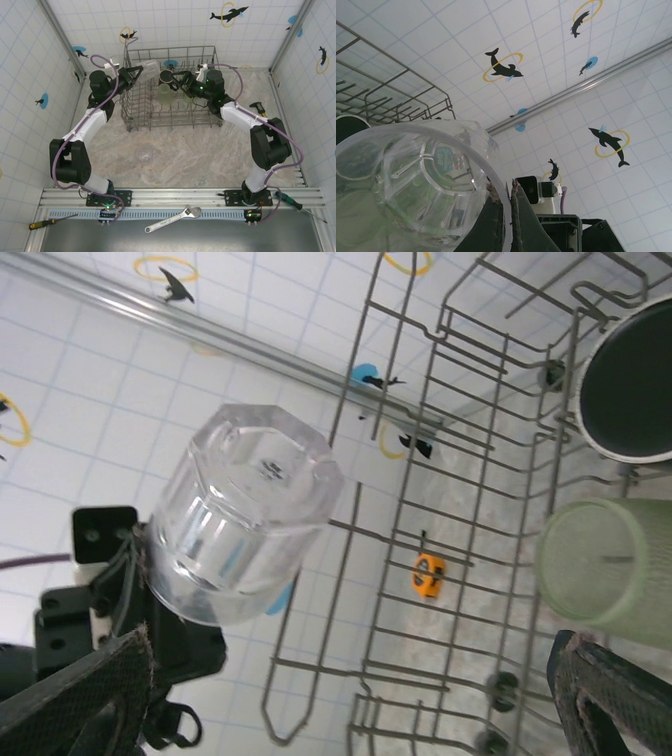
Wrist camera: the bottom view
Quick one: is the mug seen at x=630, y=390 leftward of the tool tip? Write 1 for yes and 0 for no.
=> 0
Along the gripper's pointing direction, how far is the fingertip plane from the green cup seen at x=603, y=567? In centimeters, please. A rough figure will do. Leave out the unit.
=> 8
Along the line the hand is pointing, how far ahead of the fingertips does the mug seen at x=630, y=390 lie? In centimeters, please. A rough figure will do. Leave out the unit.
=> 14
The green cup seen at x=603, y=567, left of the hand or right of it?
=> right
